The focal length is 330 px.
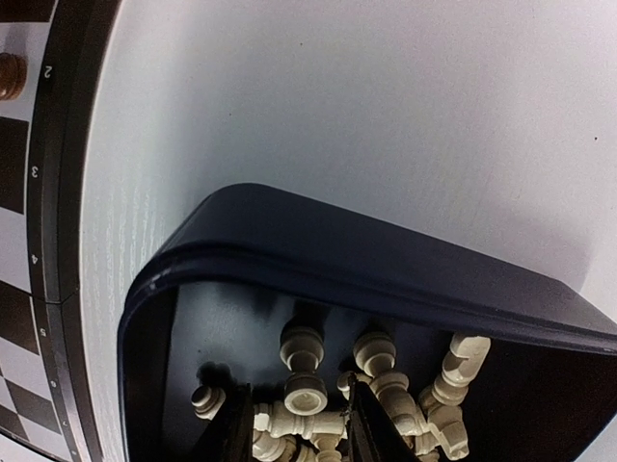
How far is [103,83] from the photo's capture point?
3.46 inches

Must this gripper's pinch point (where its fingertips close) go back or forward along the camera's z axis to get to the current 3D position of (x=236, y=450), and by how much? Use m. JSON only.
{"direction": "back", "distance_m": 0.023}

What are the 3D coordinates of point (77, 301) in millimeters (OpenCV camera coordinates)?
(-91, 29, 111)

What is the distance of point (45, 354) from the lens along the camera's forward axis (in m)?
0.105

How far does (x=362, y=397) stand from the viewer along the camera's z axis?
0.081 meters

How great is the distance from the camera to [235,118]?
0.314 ft

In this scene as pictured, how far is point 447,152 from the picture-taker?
0.338ft

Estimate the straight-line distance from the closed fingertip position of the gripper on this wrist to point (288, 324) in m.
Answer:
0.031

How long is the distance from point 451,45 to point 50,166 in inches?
5.32

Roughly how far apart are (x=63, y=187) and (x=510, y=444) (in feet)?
0.783

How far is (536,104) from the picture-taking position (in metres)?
0.098

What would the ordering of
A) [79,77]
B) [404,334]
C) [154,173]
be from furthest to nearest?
[404,334] → [154,173] → [79,77]

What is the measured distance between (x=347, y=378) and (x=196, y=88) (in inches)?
4.58

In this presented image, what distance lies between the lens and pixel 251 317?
11.7 cm

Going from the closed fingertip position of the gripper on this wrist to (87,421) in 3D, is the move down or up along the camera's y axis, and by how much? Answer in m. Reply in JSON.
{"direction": "down", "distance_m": 0.047}

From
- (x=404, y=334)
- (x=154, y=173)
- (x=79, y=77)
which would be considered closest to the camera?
(x=79, y=77)

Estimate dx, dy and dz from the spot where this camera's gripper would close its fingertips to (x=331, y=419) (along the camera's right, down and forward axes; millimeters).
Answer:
(13, 28, 32)

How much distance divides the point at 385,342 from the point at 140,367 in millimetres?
86

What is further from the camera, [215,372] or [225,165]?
[215,372]

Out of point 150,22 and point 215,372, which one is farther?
point 215,372

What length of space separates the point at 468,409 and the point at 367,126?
0.505 ft

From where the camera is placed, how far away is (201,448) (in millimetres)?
61

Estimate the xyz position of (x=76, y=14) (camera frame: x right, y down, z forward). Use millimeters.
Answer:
(-66, -64, 67)

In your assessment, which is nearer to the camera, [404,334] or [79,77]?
[79,77]

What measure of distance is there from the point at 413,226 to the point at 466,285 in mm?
44

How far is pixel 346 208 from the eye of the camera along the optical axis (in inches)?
4.22

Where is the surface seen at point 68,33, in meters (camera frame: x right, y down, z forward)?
(-0.069, -0.058, 0.069)
